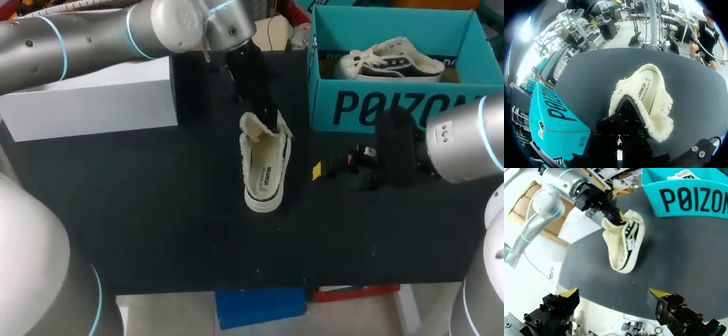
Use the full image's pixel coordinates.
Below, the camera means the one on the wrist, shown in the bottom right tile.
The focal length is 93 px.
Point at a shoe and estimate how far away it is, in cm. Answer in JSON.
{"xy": [624, 244], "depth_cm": 27.5}
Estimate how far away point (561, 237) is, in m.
0.641
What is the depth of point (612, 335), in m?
0.783
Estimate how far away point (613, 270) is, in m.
0.364
